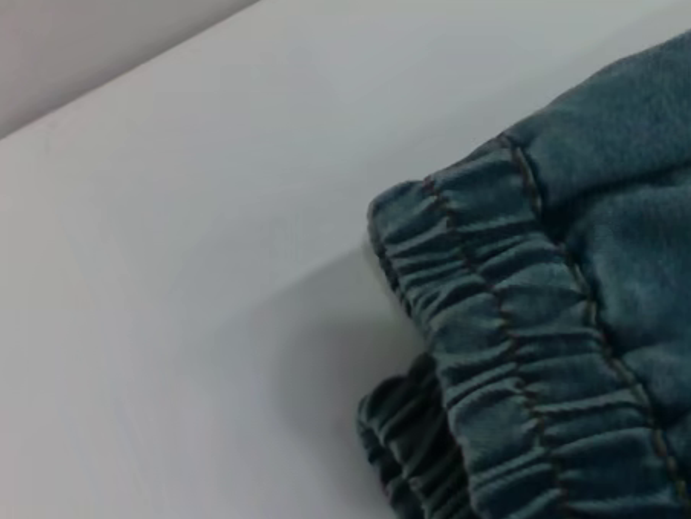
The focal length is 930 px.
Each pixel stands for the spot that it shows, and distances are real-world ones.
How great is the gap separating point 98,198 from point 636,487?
191mm

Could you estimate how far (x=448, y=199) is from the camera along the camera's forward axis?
0.238 meters

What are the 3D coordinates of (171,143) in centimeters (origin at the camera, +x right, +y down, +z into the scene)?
(-5.8, -3.9, 31.2)

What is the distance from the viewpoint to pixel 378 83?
0.308 meters

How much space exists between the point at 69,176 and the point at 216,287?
0.232 ft

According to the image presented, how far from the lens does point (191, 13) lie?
332 mm

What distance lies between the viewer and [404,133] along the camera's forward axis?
11.70 inches

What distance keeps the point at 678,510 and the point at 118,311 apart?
6.67 inches

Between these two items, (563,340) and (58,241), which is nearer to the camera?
(563,340)

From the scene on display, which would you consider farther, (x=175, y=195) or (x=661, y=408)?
(x=175, y=195)

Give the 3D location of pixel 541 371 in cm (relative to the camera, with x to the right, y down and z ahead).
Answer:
(4.6, 2.6, 21.8)

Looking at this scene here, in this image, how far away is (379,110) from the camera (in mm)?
303

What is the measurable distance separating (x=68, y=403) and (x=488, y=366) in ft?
0.424

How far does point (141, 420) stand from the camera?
268 mm

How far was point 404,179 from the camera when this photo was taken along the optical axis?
28.9 cm

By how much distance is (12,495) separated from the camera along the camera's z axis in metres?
0.265

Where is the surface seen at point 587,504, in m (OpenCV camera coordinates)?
(0.053, 0.054, 0.204)

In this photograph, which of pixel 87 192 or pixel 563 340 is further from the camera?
pixel 87 192

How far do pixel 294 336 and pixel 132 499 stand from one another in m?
0.064

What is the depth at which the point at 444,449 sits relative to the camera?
0.238 meters

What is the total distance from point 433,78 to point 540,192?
83 mm
